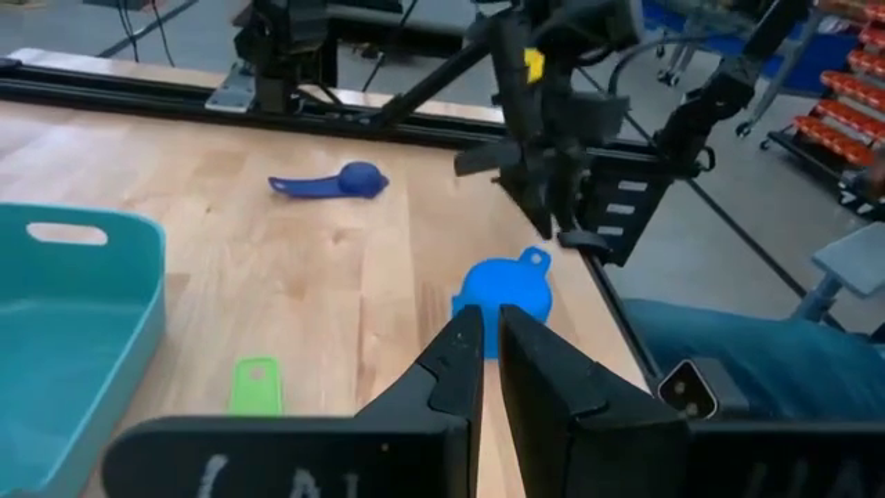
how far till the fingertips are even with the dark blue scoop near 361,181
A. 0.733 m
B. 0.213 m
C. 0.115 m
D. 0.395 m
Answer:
D.
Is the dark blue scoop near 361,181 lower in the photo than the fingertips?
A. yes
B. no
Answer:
B.
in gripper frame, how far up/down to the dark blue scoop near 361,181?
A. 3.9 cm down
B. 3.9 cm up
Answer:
A.
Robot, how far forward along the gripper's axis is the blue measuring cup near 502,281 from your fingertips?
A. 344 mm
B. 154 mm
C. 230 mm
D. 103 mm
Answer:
C.
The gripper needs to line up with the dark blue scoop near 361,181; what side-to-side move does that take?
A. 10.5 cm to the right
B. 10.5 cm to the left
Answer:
B.
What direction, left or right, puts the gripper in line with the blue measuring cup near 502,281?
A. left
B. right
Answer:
B.
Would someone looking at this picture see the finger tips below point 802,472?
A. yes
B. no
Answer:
B.
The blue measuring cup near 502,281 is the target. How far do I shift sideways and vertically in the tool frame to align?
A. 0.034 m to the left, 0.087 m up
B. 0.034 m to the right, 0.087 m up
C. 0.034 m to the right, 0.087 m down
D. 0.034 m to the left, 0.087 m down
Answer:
C.
